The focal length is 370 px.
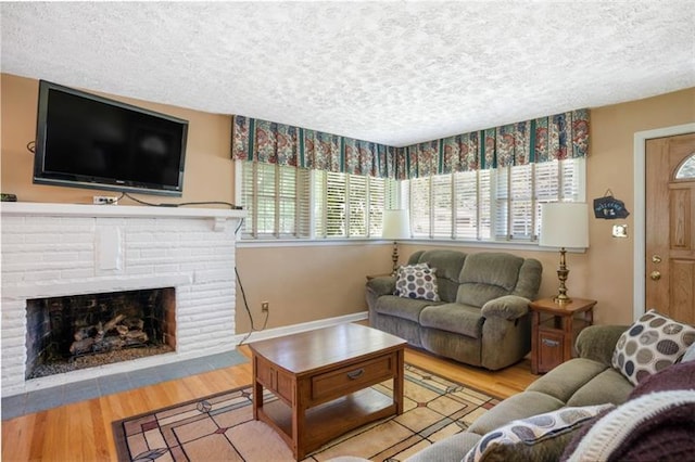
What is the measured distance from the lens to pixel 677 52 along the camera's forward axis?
233cm

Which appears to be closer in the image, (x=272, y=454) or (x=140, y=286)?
(x=272, y=454)

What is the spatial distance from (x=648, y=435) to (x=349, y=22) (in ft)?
6.84

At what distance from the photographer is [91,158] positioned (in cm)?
288

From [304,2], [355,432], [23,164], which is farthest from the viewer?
[23,164]

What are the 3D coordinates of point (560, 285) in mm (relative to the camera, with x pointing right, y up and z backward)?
(1903, -489, -3338)

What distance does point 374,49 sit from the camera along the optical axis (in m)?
2.32

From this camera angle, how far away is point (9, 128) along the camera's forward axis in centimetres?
278

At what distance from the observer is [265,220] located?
4102mm

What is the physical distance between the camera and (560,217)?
10.3 feet

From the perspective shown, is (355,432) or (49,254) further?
(49,254)

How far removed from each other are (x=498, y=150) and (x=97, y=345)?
4.33 m

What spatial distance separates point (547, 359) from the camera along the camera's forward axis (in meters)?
3.13

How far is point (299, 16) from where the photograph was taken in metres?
1.96

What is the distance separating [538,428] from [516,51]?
2.24 meters

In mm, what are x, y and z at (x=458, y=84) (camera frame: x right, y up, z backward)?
(856, 1132, -2879)

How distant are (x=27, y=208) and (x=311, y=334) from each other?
2.19 meters

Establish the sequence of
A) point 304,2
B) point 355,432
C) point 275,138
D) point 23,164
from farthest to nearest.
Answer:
point 275,138 > point 23,164 > point 355,432 > point 304,2

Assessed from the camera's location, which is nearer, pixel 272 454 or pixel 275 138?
pixel 272 454

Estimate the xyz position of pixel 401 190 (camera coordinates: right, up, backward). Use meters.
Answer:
(0.76, 0.58, -5.31)

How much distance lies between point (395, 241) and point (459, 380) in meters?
2.48

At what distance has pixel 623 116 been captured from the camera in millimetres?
3266

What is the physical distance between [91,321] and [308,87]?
2.75 metres
